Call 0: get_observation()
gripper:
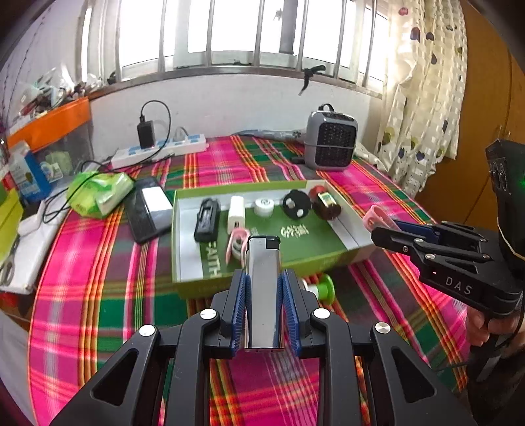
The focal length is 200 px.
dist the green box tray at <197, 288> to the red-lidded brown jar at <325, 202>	8 inches.
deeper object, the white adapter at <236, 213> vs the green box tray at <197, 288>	The white adapter.
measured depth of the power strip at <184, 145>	17 inches.
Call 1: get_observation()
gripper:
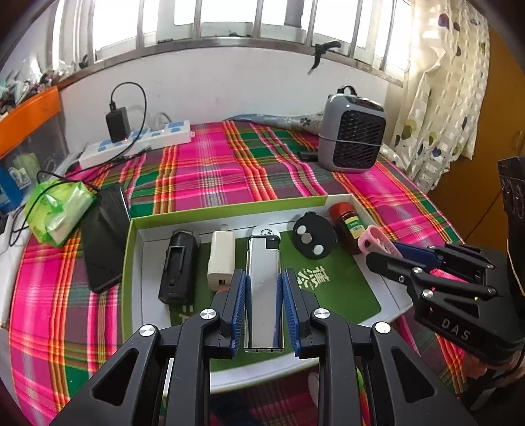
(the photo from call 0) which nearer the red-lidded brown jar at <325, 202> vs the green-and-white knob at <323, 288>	The green-and-white knob.
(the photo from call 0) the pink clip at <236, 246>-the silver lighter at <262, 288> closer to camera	The silver lighter.
